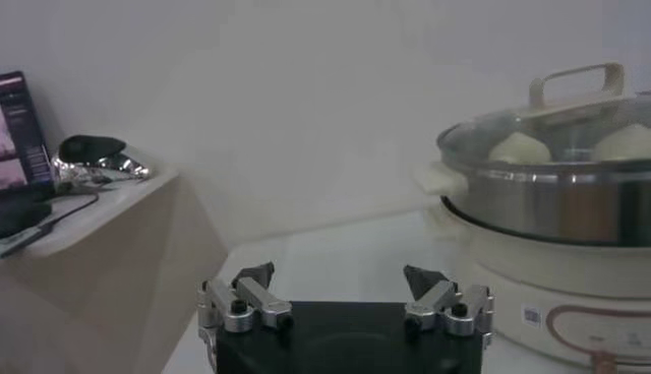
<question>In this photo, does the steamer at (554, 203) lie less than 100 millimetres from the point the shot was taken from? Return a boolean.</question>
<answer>false</answer>
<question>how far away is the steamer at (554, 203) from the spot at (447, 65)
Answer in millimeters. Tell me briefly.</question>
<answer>Around 459 millimetres, point to point.</answer>
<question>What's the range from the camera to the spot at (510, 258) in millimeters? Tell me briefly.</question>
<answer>Roughly 332 millimetres.</answer>
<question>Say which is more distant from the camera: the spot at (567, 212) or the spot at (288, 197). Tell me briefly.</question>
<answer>The farther one is the spot at (288, 197).</answer>
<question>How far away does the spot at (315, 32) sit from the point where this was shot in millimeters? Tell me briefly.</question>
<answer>Approximately 641 millimetres.</answer>
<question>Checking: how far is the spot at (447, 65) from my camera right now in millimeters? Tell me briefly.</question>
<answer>It's about 656 millimetres away.</answer>
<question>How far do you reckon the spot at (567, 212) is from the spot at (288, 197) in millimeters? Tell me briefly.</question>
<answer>Estimated: 558 millimetres.</answer>
